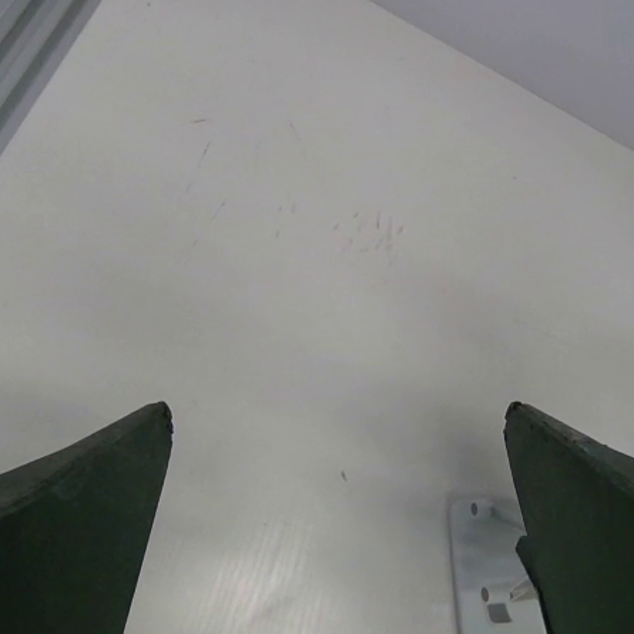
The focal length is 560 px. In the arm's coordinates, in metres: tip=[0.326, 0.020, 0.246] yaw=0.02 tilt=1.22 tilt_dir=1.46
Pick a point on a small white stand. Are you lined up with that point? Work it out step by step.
Small white stand: pixel (500, 620)
Where the gripper would land, going straight down: (217, 483)
Error right in the image ~ 0.205 m
Error up in the image ~ -0.090 m
Image right, in the arm's axes = (cos(yaw), sin(yaw)) = (cos(0.02), sin(0.02)) = (1.000, 0.020)
Image up, in the arm's axes = (-sin(yaw), cos(yaw)) = (-0.020, 1.000)
Move = error right * image right + error up * image up = 0.205 * (1.000, 0.020) + (-0.090) * (-0.020, 1.000) = (0.207, -0.086) m
Goal = tip + move = (0.326, 0.020) + (0.207, -0.086) = (0.533, -0.066) m
Distance to move = sqrt(0.207**2 + (-0.086)**2) = 0.224 m
Lined up (within 0.02 m)? 0.224 >= 0.02, so no
